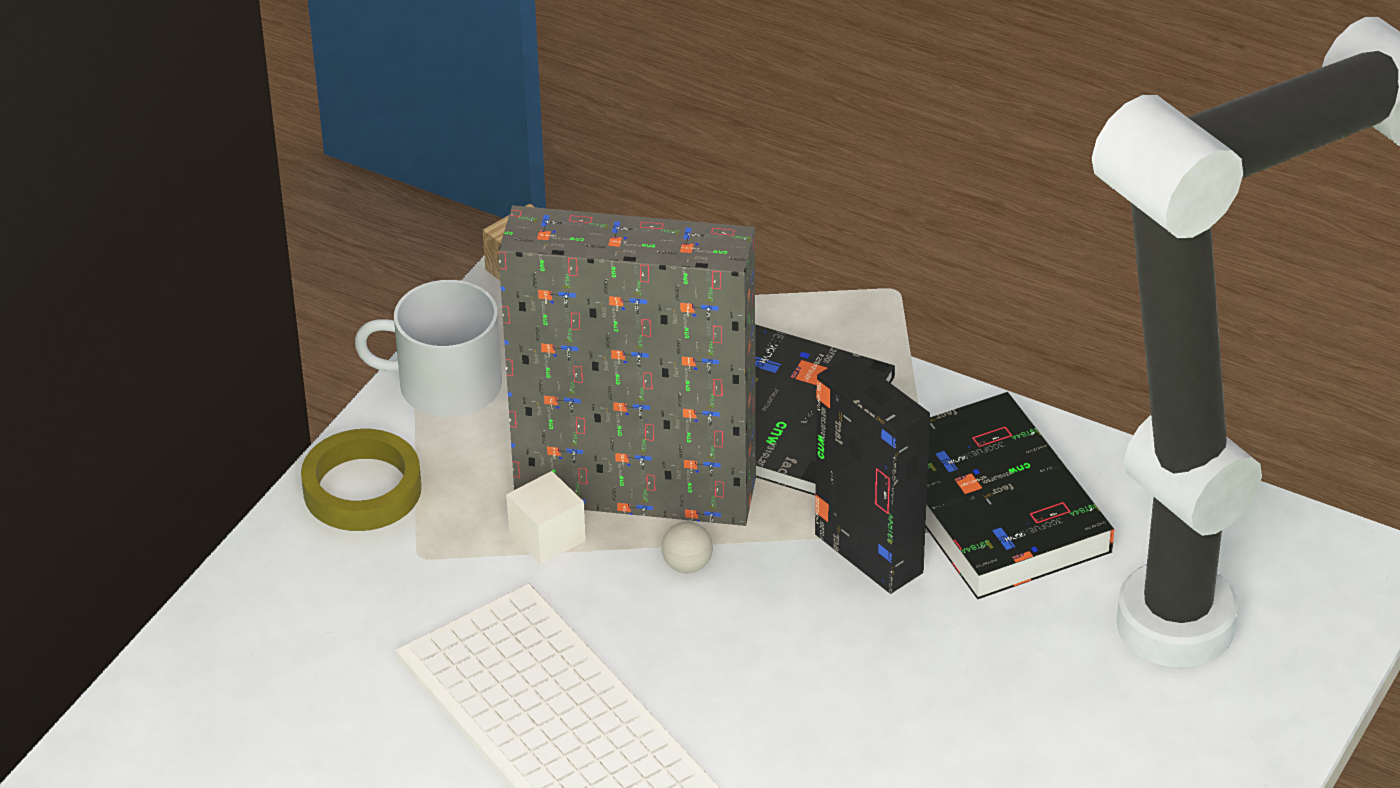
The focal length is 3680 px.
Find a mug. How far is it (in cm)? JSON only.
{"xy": [442, 348], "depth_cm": 315.1}
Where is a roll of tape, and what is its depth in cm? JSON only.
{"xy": [361, 509], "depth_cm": 308.9}
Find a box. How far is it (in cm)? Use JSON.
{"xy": [871, 473], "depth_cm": 297.5}
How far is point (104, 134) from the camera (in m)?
3.260
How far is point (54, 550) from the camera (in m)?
3.419
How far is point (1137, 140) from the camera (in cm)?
261.1
